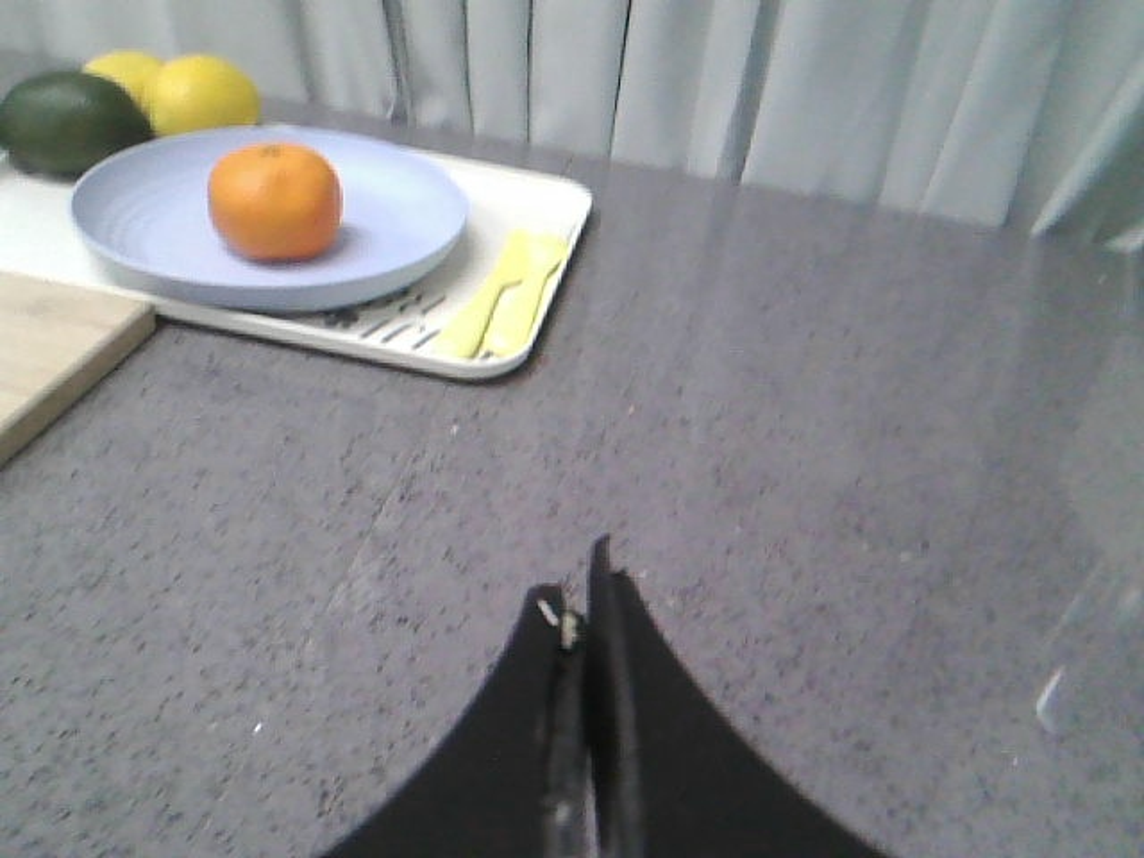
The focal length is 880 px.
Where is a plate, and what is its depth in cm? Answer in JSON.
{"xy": [140, 215], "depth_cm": 55.9}
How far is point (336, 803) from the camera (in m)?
0.267
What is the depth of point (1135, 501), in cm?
43.4
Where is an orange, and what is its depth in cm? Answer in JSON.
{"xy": [272, 192], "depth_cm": 49.6}
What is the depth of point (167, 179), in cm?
58.7
